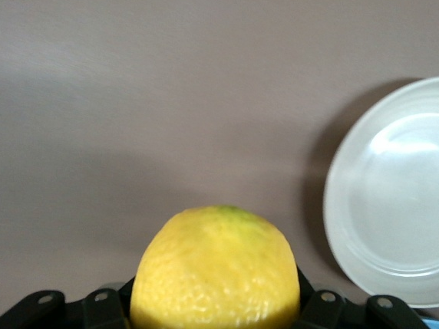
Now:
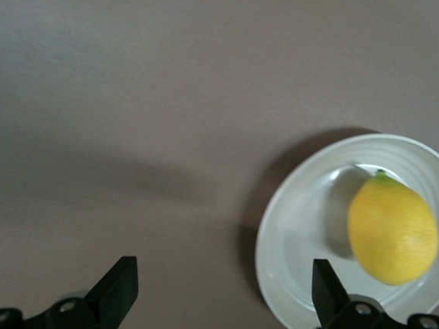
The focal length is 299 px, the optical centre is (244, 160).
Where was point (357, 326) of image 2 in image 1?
on the gripper
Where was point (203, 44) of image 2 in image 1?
[235, 24]
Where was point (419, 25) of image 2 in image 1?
out of view
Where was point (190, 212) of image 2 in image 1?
[250, 193]
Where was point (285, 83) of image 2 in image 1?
[322, 46]
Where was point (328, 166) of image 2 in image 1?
[382, 122]
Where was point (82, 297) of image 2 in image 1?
on the gripper
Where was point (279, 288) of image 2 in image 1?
[353, 255]
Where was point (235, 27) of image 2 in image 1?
[263, 1]
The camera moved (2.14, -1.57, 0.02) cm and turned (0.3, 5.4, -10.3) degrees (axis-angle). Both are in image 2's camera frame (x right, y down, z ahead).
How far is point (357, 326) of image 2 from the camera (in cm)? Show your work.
In image 1: it moves with the camera, so can't triangulate
Depth ≈ 9.6 cm
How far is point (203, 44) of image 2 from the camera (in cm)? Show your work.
In image 1: (235, 24)
Lens distortion: small
Without the rotation = (235, 24) rotated by (-0.3, -5.4, 10.3) degrees = (231, 23)
Parallax in x = 231 − 203 = 28 px
Pixels from centre = 231 − 244 = -13 px
Depth = (focal length × move right − pixels from centre × move ahead) ÷ parallax = (299 × 2.14 − (-13) × 0.02) ÷ 28 = (639.86 − (-0.26)) ÷ 28 = 640.12 ÷ 28 = 22.9 cm
